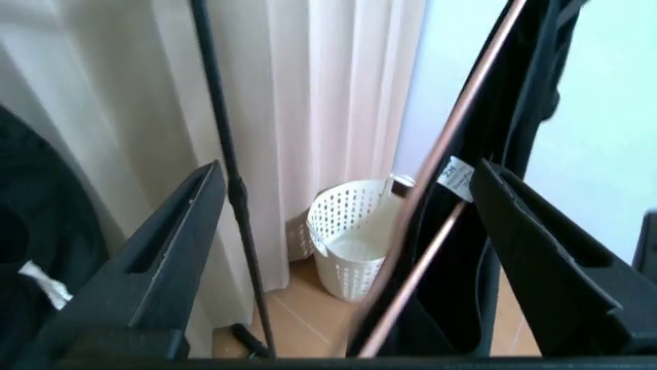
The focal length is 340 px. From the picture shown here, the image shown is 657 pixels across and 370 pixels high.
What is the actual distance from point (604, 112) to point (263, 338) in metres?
1.320

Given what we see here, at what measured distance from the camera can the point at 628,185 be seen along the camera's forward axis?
1063 mm

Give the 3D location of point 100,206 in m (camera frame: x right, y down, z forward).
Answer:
(-0.380, 0.035, 0.558)

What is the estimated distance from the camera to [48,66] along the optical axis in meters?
0.466

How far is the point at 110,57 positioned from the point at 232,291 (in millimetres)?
749

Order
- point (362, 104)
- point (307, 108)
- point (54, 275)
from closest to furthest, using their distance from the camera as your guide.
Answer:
point (54, 275)
point (307, 108)
point (362, 104)

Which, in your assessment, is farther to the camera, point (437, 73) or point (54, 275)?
point (437, 73)

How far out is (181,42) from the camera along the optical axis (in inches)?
22.73

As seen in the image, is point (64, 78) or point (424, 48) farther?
point (424, 48)

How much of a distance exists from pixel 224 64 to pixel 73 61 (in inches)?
10.48

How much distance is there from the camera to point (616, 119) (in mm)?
995

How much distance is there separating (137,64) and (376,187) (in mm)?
951

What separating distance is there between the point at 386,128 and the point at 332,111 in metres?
0.397

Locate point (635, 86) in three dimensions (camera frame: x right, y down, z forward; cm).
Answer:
(86.3, -27.4, 92.6)

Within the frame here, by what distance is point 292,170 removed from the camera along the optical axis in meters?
0.952

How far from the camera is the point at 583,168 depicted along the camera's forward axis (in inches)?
44.20

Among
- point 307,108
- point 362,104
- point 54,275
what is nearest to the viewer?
point 54,275

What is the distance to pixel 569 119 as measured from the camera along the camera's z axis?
1.081 m

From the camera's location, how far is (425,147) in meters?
1.479

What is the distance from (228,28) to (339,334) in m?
1.029

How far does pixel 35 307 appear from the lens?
1.193ft

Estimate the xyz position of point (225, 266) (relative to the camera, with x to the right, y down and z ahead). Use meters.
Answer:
(-0.287, 0.231, 0.950)

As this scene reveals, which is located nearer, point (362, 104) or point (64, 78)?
point (64, 78)
